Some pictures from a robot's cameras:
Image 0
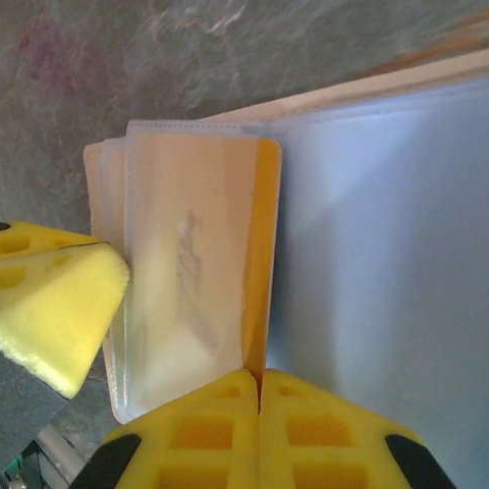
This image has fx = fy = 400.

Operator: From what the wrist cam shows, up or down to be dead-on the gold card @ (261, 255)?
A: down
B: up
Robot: B
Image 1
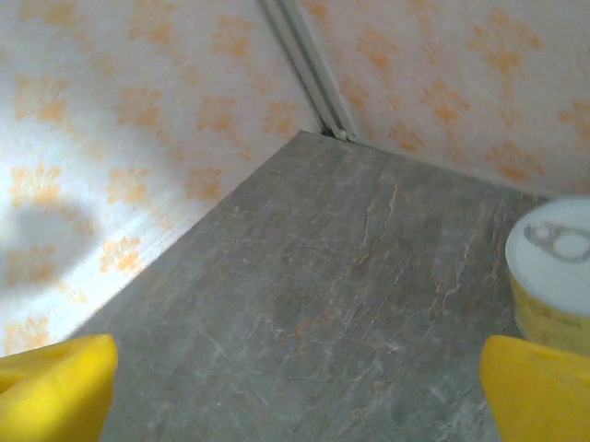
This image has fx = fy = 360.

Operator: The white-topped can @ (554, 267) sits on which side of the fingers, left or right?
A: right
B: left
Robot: A
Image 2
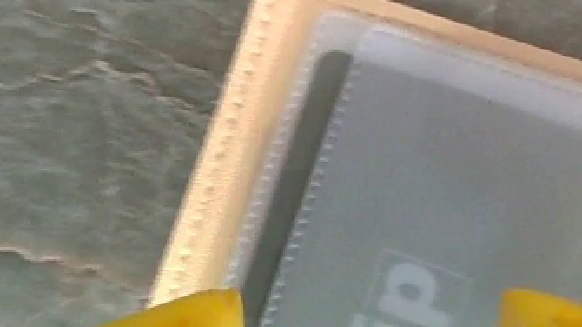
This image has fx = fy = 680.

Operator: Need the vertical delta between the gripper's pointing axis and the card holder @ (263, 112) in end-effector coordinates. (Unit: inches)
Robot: Up: 0.5 inches.
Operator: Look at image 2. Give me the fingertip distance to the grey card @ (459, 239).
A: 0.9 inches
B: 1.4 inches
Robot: A
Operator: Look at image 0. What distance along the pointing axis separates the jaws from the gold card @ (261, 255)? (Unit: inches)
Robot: 0.4 inches.
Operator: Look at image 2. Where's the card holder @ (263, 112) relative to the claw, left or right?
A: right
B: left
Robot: B
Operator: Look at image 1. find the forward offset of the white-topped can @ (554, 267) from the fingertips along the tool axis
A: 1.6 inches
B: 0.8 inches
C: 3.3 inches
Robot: C
